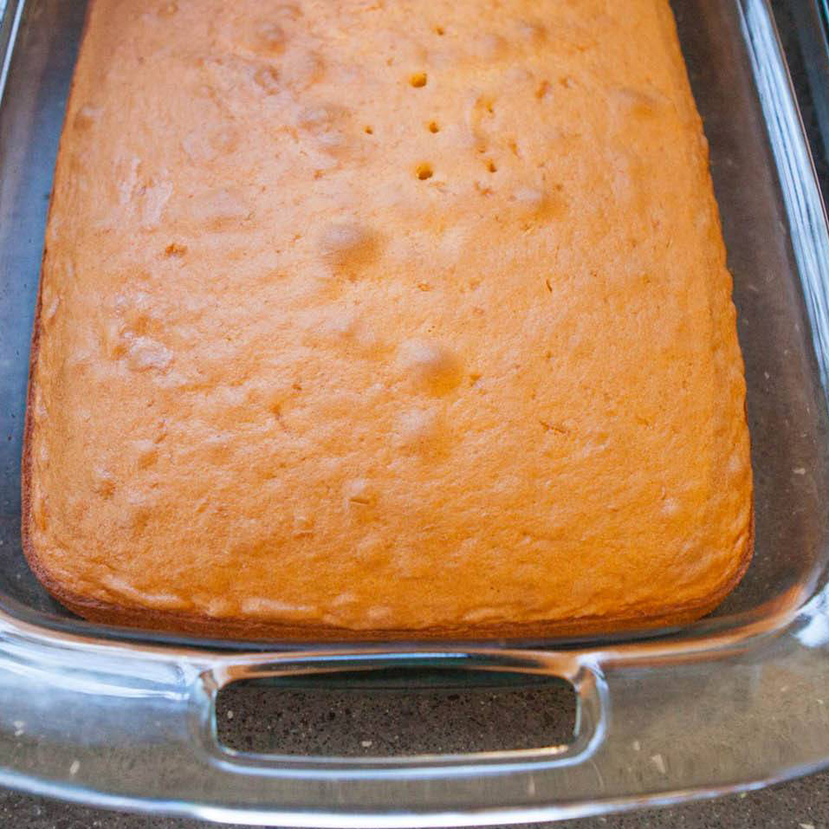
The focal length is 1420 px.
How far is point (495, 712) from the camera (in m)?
0.372
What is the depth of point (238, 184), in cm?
37.8
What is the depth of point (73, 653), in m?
0.338
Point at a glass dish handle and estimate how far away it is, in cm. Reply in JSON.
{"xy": [411, 664], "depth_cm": 33.8}
